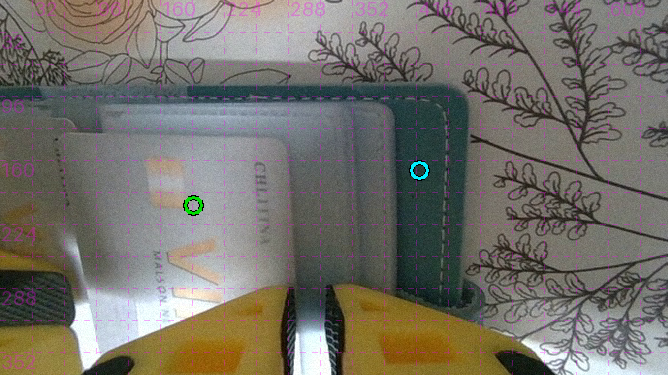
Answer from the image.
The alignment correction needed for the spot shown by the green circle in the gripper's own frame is 1.0 inches to the left and 0.8 inches up.
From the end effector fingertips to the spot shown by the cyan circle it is 1.4 inches.
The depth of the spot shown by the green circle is 3.7 inches.
